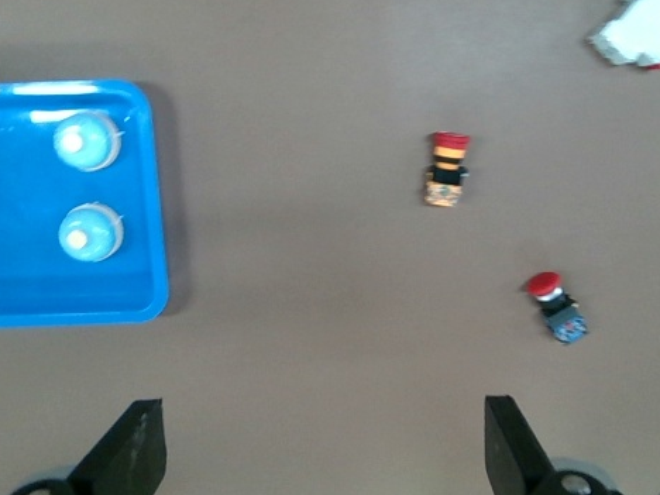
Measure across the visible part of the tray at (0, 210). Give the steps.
Actual span ≈ 26.4 cm
Edges: (29, 84), (37, 325)
Span in the image = √((37 − 29)² + (325 − 84)²) = 241 px
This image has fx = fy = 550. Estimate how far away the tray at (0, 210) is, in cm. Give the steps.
Distance from the camera = focal length × actual span ÷ span in the image = 550 × 26.4 ÷ 241 = 60.2 cm
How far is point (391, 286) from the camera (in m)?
0.624
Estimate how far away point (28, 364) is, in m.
0.643
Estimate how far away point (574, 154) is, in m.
0.597
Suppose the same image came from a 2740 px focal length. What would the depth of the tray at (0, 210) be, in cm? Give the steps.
Distance from the camera = focal length × actual span ÷ span in the image = 2740 × 26.4 ÷ 241 = 300.1 cm
